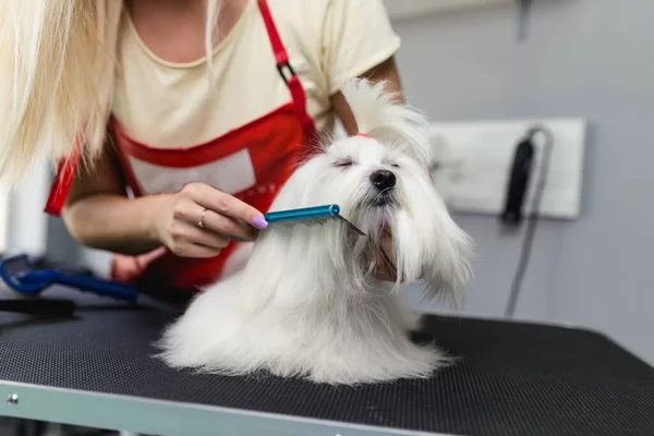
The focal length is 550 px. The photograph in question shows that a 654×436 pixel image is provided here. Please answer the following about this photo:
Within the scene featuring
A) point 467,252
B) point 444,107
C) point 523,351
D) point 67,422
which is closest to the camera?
point 67,422

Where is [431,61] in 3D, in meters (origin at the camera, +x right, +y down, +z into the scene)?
(0.32, -0.49, 1.71)

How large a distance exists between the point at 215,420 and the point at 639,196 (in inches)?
52.3

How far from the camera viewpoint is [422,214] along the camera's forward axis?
61 cm

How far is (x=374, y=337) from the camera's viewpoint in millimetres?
676

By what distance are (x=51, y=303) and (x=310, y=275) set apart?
479mm

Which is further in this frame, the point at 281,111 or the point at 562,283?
the point at 562,283

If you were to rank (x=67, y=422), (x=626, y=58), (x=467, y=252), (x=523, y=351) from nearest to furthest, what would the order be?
(x=67, y=422) < (x=467, y=252) < (x=523, y=351) < (x=626, y=58)

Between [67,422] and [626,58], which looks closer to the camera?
[67,422]

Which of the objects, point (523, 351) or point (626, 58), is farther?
point (626, 58)

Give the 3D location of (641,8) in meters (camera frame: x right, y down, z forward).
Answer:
(0.81, -0.54, 1.42)

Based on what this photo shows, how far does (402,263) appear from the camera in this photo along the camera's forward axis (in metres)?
0.61

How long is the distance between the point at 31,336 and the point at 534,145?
1321 mm

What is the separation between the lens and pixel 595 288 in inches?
58.9

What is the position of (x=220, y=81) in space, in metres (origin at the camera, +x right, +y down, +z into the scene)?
(-0.16, -0.21, 0.85)

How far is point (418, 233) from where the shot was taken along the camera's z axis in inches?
23.8

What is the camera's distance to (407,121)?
70cm

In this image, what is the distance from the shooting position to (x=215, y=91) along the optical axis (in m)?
0.85

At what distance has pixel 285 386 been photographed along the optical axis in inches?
22.8

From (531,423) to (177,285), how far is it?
0.75 m

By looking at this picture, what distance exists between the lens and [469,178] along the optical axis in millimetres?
1662

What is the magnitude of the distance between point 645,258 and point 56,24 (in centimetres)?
141

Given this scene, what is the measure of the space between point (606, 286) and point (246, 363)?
120cm
